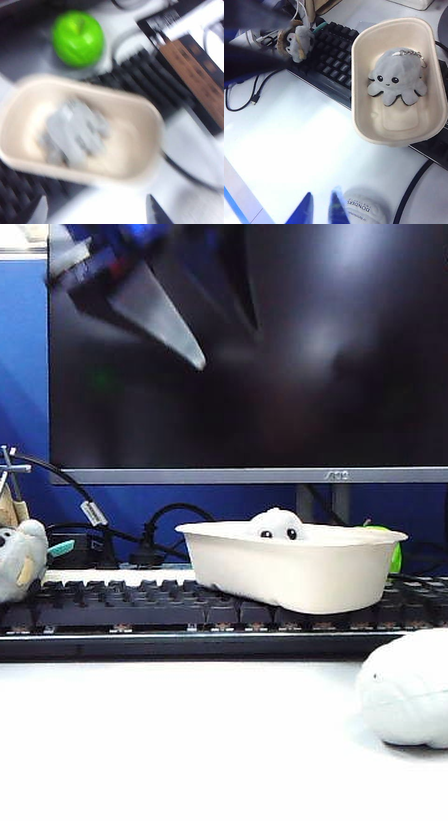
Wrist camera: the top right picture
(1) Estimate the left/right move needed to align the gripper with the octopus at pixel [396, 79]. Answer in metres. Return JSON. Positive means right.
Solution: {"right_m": 0.078}
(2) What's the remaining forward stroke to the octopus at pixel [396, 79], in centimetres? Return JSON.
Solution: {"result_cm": 19.7}
